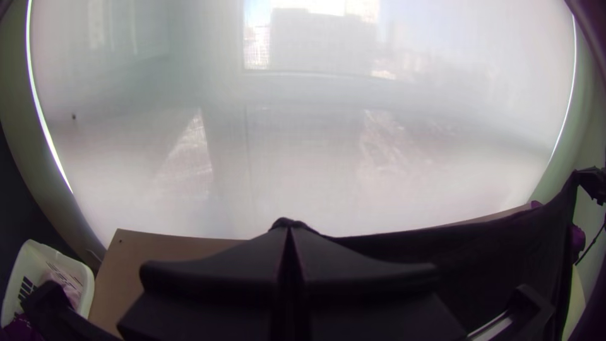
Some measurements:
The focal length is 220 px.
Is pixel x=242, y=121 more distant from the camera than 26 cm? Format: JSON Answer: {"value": true}
